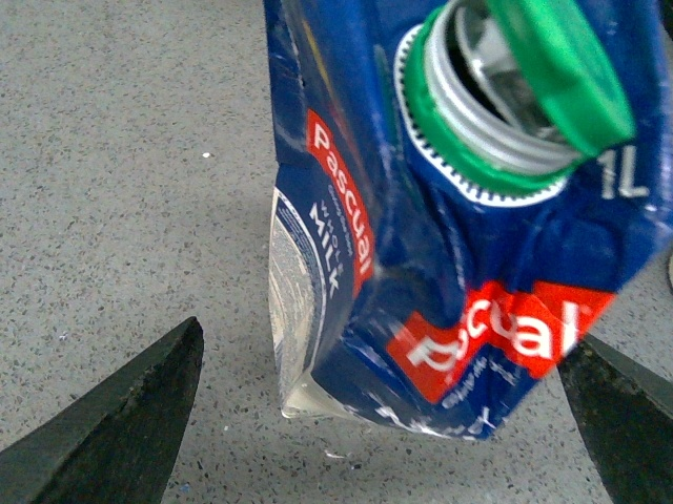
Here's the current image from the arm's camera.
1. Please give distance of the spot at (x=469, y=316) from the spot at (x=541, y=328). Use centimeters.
Around 1.2 cm, point to point.
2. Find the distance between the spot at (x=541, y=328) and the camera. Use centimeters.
That's 6.9 cm.
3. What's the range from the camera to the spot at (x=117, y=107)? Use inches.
About 11.6 in.
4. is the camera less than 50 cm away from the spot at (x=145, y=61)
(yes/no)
Yes
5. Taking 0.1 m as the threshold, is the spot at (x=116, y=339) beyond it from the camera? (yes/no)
Yes
